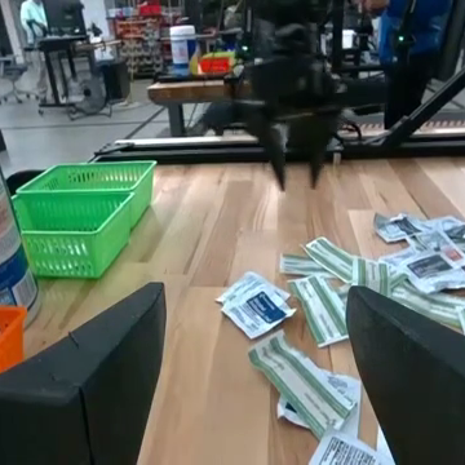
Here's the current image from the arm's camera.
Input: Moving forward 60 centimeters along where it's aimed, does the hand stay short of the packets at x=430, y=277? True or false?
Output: False.
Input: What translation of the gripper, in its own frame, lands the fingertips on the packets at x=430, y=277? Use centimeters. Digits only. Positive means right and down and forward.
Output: 18, 11, 26
